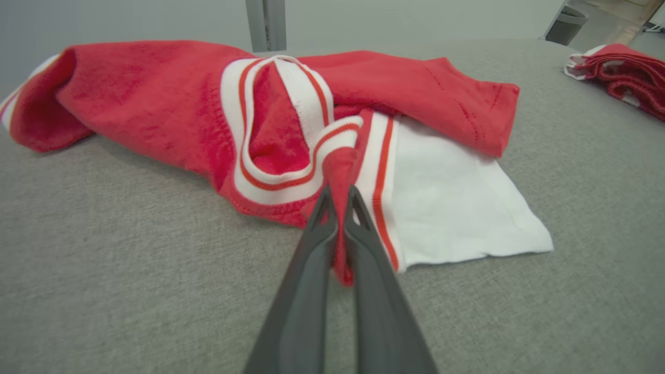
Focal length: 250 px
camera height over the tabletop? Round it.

5 in

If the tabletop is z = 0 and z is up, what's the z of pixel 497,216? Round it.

0 in

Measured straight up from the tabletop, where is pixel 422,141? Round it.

1 in

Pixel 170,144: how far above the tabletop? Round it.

1 in

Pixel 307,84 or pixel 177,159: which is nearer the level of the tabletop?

Pixel 177,159

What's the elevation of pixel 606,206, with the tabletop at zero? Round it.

0 in

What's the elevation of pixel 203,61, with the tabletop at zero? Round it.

2 in

